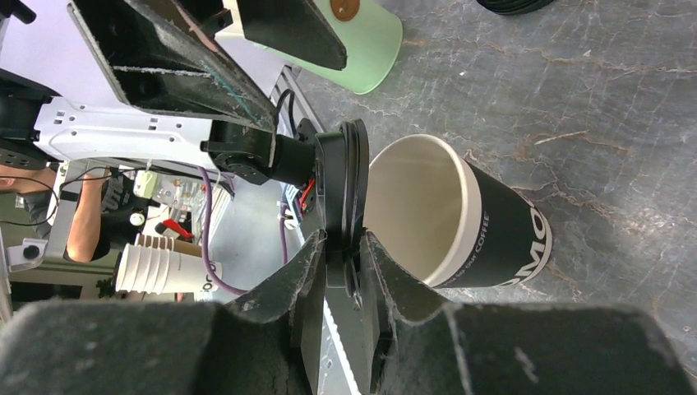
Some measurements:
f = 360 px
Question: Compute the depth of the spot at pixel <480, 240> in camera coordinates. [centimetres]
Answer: Approx. 16.9 cm.

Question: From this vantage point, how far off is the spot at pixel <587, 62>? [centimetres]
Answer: Approx. 23.8 cm.

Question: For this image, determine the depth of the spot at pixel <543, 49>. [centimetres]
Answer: Approx. 26.7 cm.

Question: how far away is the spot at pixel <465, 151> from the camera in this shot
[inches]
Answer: Approx. 12.0 in.

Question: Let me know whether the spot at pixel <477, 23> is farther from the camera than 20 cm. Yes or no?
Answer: Yes.

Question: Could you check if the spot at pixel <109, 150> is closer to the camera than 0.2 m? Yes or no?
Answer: No.

